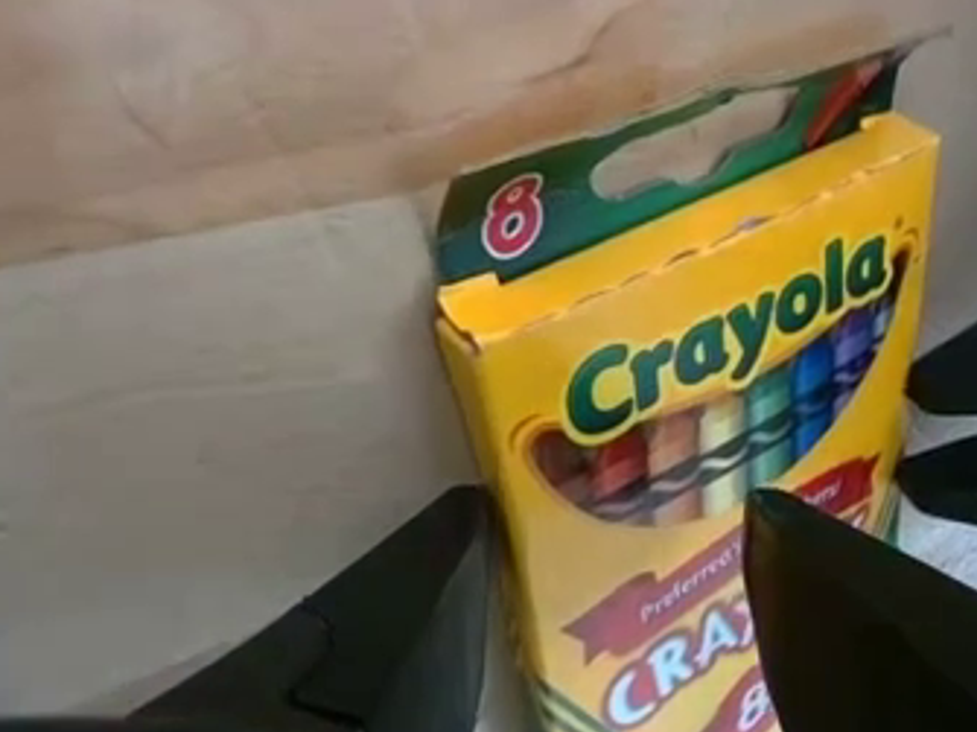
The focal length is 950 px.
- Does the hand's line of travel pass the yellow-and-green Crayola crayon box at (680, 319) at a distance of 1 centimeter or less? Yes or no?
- No.
